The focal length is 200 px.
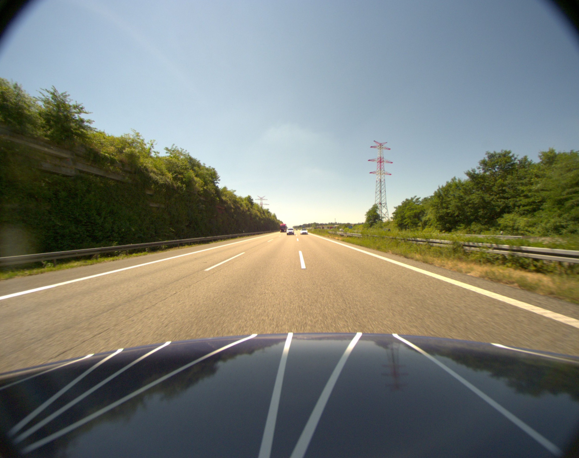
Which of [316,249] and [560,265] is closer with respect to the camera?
[560,265]

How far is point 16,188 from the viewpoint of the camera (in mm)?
10493

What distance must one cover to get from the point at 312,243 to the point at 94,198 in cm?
1755

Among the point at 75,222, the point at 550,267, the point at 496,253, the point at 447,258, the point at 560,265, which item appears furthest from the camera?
the point at 75,222

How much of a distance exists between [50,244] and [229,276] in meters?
11.7

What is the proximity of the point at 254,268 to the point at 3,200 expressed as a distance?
13014 mm

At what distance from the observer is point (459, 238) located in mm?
8926

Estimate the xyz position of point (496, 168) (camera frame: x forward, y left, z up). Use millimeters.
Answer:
(32223, -32702, 9986)

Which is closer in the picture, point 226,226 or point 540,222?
point 540,222

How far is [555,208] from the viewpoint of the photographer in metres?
22.5

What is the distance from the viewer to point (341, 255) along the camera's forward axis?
454 inches

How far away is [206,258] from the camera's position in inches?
472

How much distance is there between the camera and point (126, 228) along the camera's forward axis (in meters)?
16.1

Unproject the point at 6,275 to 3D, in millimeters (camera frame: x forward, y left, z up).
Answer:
(8537, 11930, -1843)

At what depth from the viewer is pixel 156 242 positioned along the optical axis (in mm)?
18861

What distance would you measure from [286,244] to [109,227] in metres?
13.9

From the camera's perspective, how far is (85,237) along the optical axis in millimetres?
12701

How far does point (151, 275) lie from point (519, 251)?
12395 millimetres

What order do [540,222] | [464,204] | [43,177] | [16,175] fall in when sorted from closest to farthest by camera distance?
[16,175] < [43,177] < [540,222] < [464,204]

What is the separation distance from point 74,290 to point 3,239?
808cm

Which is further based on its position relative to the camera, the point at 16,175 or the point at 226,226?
the point at 226,226

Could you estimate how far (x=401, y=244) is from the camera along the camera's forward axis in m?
12.8

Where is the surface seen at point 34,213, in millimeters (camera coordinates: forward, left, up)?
(11121, 14027, 966)
